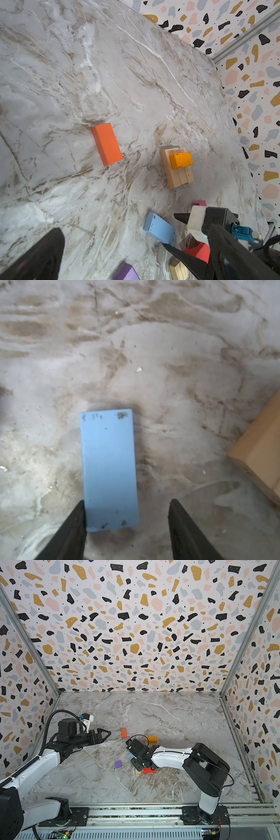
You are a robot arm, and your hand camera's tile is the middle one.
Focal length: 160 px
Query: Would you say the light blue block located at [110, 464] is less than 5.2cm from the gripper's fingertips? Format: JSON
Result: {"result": true}
